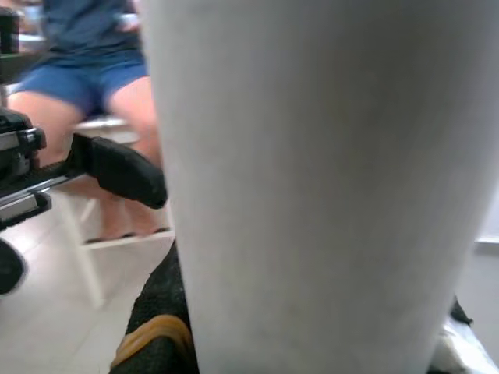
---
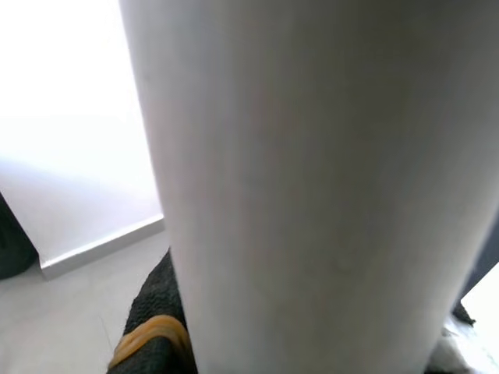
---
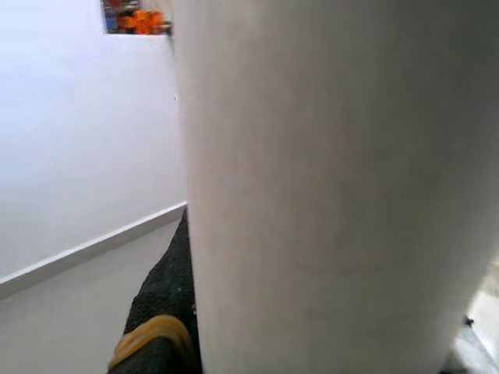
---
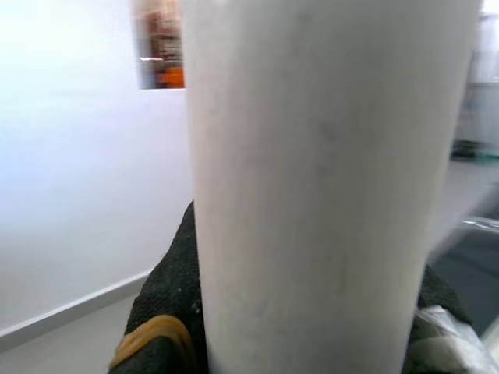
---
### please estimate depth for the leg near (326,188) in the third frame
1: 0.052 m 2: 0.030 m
1: 0.052 m

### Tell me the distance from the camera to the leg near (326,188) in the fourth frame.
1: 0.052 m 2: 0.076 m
1: 0.052 m

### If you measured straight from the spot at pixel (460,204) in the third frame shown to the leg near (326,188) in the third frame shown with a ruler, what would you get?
0.023 m.

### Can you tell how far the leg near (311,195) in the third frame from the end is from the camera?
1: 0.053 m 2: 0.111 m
1: 0.053 m

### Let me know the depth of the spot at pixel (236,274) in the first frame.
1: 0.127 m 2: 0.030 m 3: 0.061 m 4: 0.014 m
3: 0.061 m

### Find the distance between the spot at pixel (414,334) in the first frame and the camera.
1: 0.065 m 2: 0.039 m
1: 0.065 m

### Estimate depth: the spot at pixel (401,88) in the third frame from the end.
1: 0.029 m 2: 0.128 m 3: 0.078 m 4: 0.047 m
4: 0.047 m

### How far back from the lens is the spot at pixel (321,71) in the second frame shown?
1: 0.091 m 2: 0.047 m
2: 0.047 m

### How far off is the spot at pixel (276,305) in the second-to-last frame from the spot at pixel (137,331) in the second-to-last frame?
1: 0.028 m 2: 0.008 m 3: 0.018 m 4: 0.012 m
1: 0.028 m

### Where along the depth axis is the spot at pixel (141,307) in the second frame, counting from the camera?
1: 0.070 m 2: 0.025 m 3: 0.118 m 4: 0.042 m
1: 0.070 m

